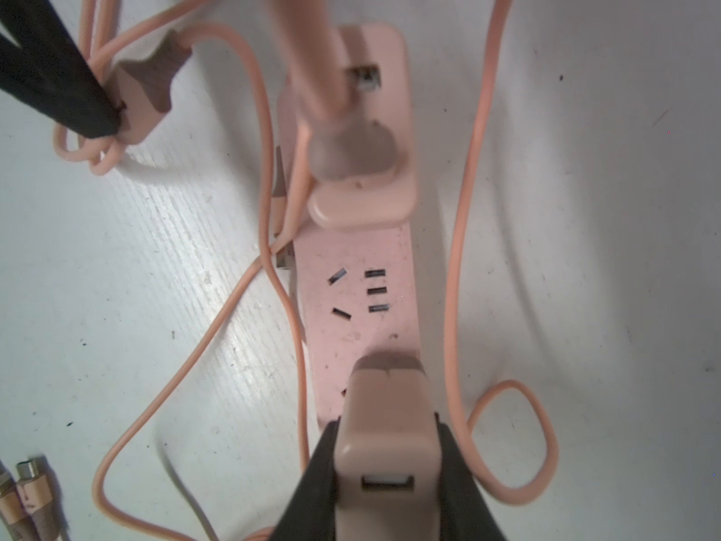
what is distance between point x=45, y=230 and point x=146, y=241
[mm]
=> 42 mm or so.
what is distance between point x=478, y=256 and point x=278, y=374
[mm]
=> 105 mm or so.
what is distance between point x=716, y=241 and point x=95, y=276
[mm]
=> 279 mm or so.
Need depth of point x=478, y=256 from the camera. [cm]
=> Depth: 13.1 cm.
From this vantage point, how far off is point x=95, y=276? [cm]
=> 14.4 cm.
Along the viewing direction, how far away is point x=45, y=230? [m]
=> Close to 0.142 m.
